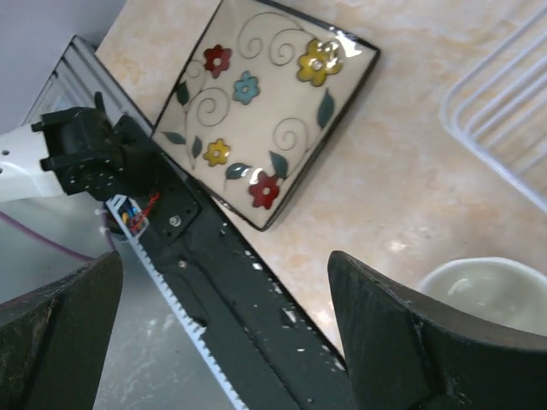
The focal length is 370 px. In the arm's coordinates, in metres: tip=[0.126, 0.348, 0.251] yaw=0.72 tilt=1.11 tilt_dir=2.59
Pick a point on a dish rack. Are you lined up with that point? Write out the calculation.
Dish rack: at (518, 111)
Where the gripper would land if it went straight down: (358, 263)
Gap right in the picture ≈ 0.135 m
Gap up in the picture ≈ 0.121 m
Picture right, in the arm's axes = (cos(yaw), sin(yaw)) = (cos(0.72), sin(0.72)) = (0.752, 0.659)
Picture up, in the arm's axes = (-sin(yaw), cos(yaw)) = (-0.659, 0.752)
Move = gap right · picture right + gap up · picture up = 0.135 · (0.752, 0.659) + 0.121 · (-0.659, 0.752) = (0.022, 0.180) m
Goal = tip + move = (0.126, 0.348) + (0.022, 0.180) = (0.148, 0.528) m
Distance to move = √(0.022² + 0.180²) = 0.181 m
Lined up (within 0.02 m)? 0.181 ≥ 0.02, so no
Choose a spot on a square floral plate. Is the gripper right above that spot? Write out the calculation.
Square floral plate: at (276, 72)
Where the gripper would land if it went straight down: (358, 263)
Gap right in the picture ≈ -0.072 m
Gap up in the picture ≈ 0.207 m
Picture right, in the arm's axes = (cos(yaw), sin(yaw)) = (cos(0.72), sin(0.72)) = (0.752, 0.659)
Picture up, in the arm's axes = (-sin(yaw), cos(yaw)) = (-0.659, 0.752)
Move = gap right · picture right + gap up · picture up = -0.072 · (0.752, 0.659) + 0.207 · (-0.659, 0.752) = (-0.191, 0.108) m
Goal = tip + move = (0.126, 0.348) + (-0.191, 0.108) = (-0.065, 0.456) m
Distance to move = √((-0.191)² + 0.108²) = 0.219 m
Lined up (within 0.02 m)? 0.219 ≥ 0.02, so no
